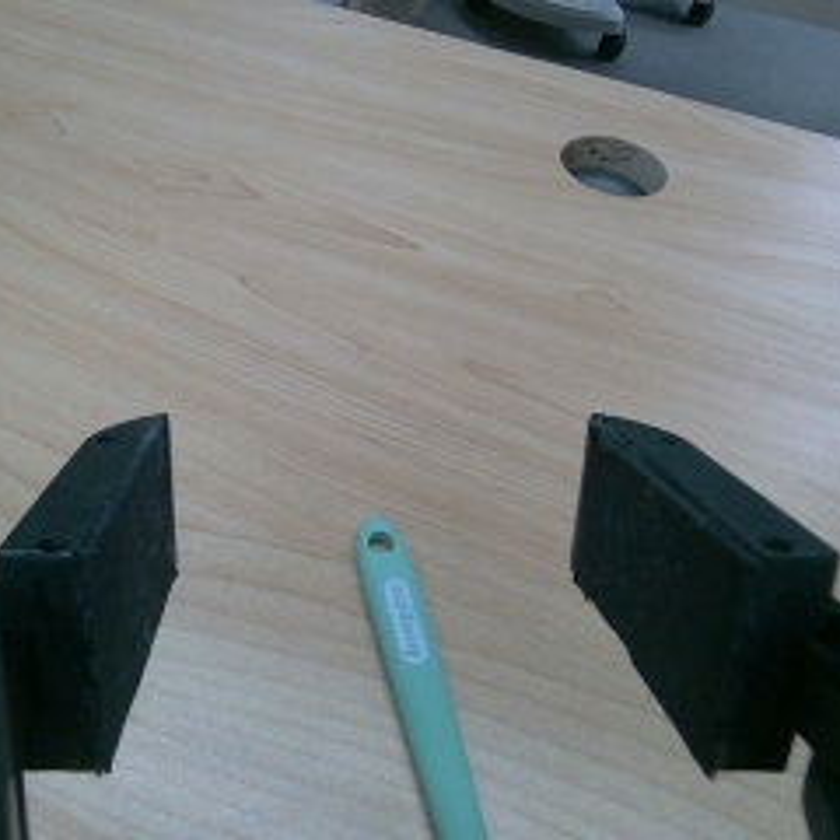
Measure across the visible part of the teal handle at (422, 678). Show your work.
Real size ≈ 1.5 cm
Opposite edges: (390, 688), (447, 672)
Apparent size = √((447 − 390)² + (688 − 672)²) = 59 px
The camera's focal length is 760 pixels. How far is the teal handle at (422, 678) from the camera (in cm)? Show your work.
Depth = focal length × real size ÷ apparent size = 760 × 1.5 ÷ 59 = 19.3 cm
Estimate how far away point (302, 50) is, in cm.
40.5
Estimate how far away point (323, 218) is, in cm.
31.6
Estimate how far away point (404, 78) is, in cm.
39.4
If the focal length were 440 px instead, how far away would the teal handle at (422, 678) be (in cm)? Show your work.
Depth = focal length × real size ÷ apparent size = 440 × 1.5 ÷ 59 = 11.2 cm
